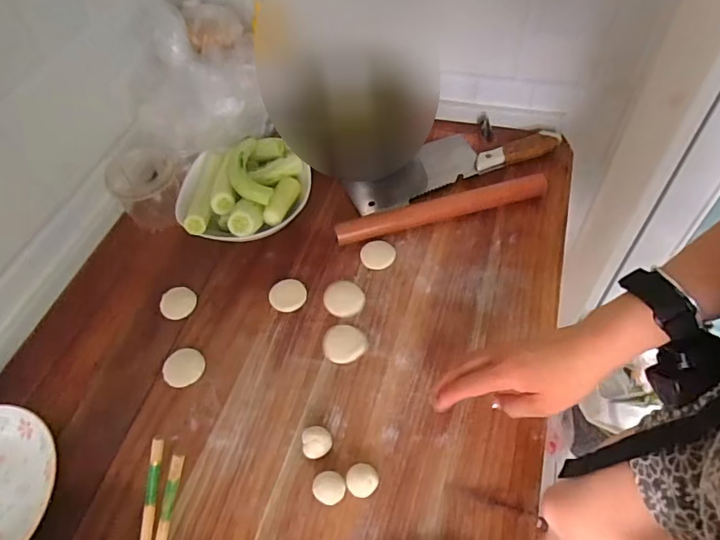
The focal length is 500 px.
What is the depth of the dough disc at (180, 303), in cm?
60.4
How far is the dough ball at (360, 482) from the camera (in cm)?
46.2
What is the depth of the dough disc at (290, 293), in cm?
60.0
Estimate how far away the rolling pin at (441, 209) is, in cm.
65.0
